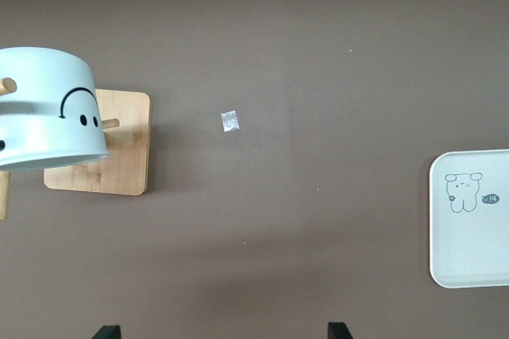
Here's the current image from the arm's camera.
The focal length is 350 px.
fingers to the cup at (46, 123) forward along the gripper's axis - 11.5 cm
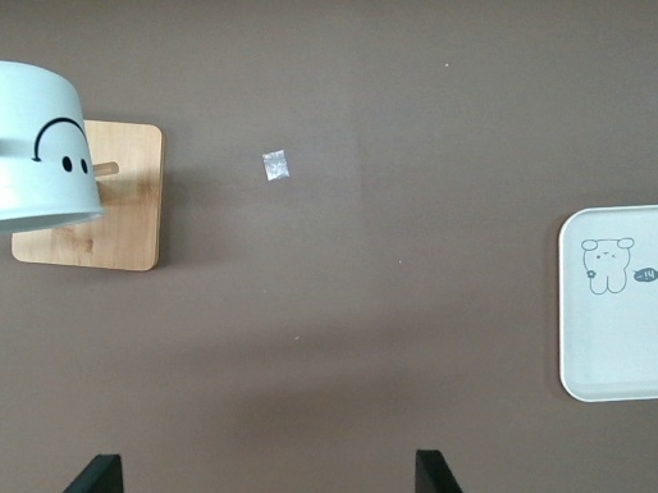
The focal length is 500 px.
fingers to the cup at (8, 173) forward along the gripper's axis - 11.4 cm
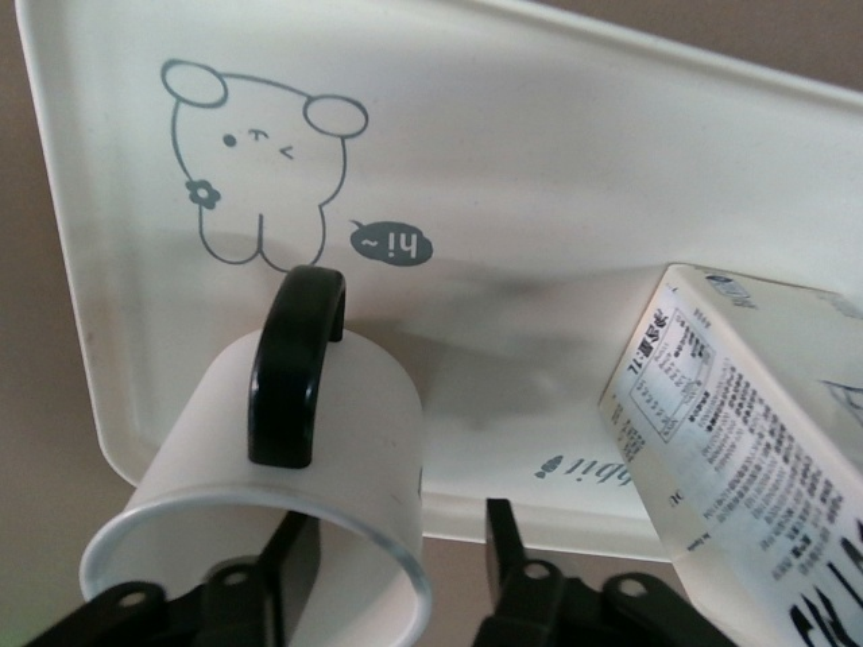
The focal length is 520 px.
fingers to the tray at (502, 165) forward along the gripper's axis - 1.3 cm
